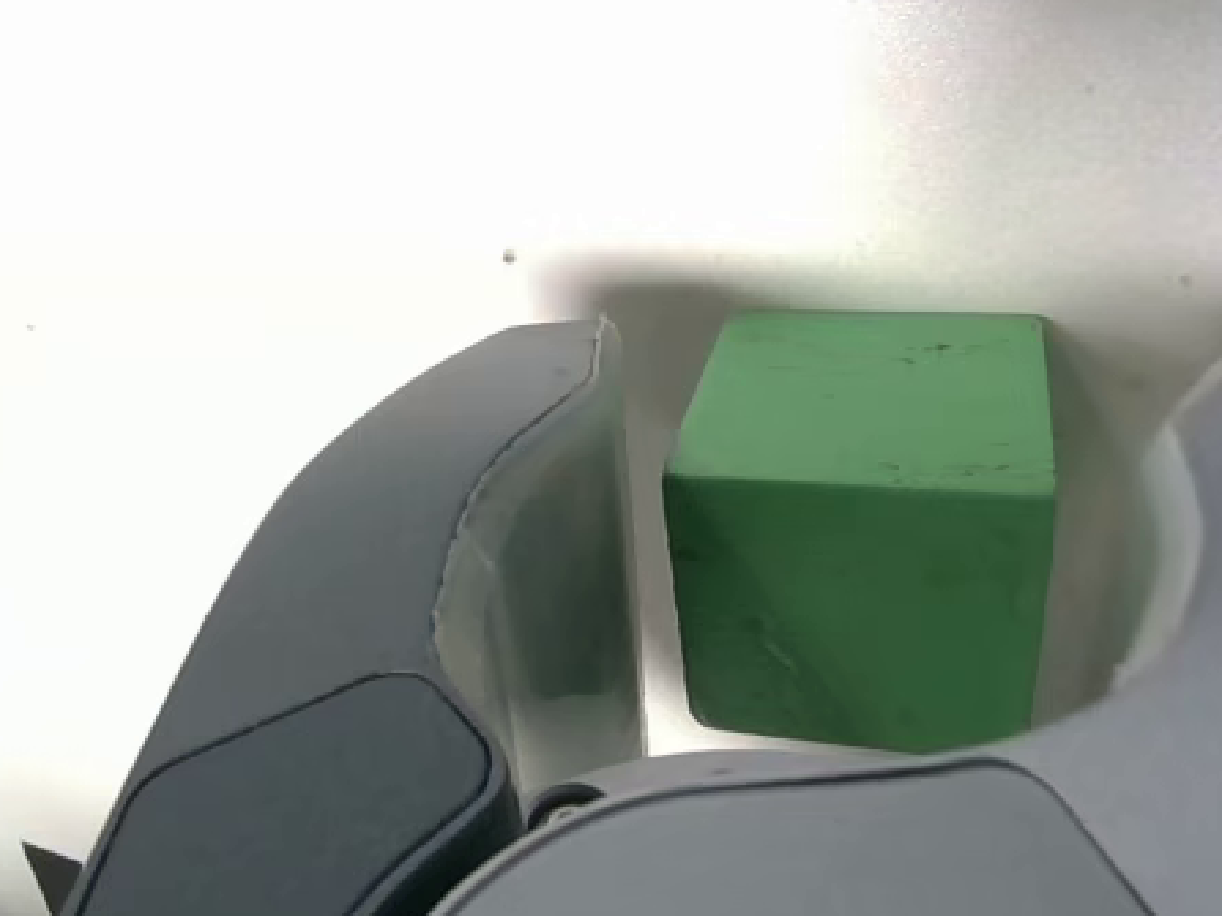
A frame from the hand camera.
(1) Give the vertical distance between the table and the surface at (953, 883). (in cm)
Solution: 9.3
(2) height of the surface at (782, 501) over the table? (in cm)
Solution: 4.0
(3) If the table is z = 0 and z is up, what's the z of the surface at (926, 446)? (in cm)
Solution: 3.2
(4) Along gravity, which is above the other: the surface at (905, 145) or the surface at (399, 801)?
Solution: surface at (399, 801)
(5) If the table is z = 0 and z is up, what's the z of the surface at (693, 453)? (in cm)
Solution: 3.5
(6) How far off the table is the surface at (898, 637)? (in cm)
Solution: 4.1
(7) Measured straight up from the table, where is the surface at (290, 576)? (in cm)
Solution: 7.4
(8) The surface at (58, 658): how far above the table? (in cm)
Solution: 0.0
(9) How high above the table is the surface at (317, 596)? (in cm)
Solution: 7.6
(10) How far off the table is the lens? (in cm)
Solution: 12.9
